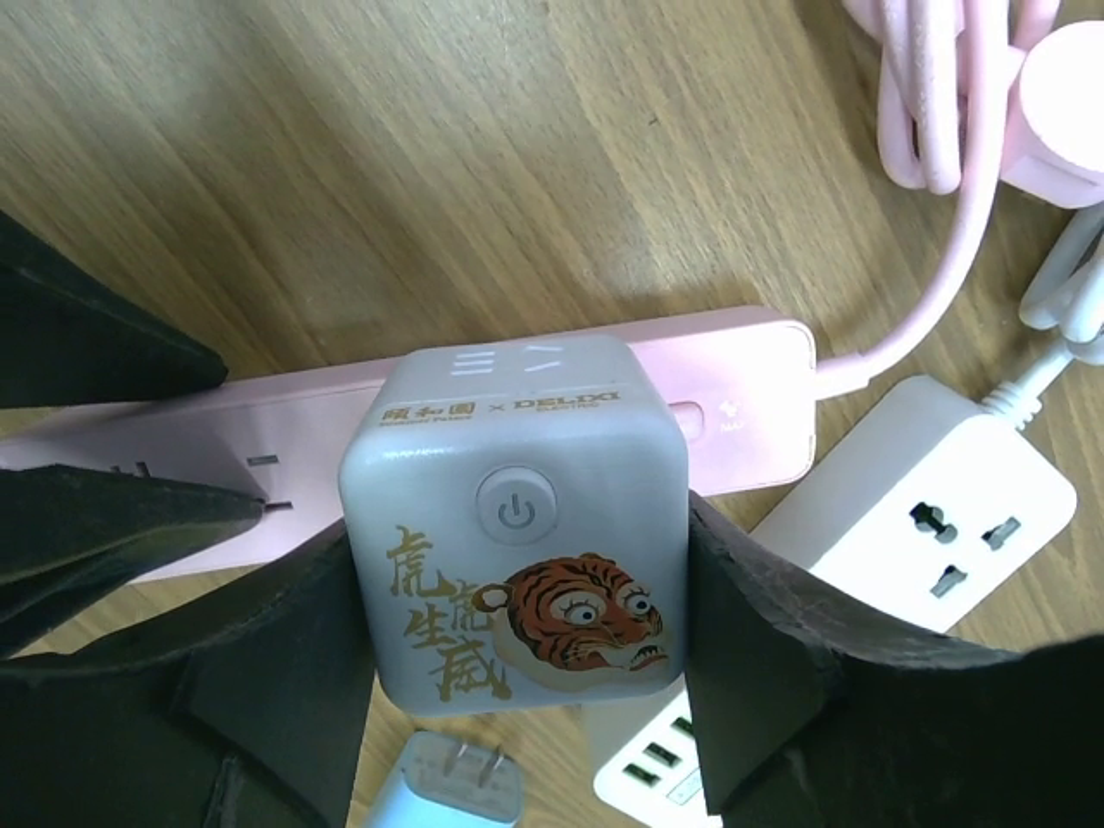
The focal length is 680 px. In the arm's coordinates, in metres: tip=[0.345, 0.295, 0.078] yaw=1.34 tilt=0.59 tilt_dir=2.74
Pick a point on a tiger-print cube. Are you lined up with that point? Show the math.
Tiger-print cube: at (513, 552)
Going straight down, the gripper lands at: (531, 507)
Gap right in the picture ≈ -0.005 m
Gap up in the picture ≈ 0.009 m (as if seen from straight overhead; perspective puts the point's pixel below the landing spot)
Picture right, in the arm's axes = (cos(yaw), sin(yaw)) = (cos(1.34), sin(1.34)) = (0.229, 0.973)
Picture up, in the arm's axes = (-sin(yaw), cos(yaw)) = (-0.973, 0.229)
Move = gap right * picture right + gap up * picture up = -0.005 * (0.229, 0.973) + 0.009 * (-0.973, 0.229) = (-0.010, -0.003) m
Target = tip + move = (0.345, 0.295) + (-0.010, -0.003) = (0.335, 0.292) m
Length of the move = sqrt((-0.010)^2 + (-0.003)^2) = 0.010 m
Lined up (within 0.02 m)? 0.010 < 0.02, so yes
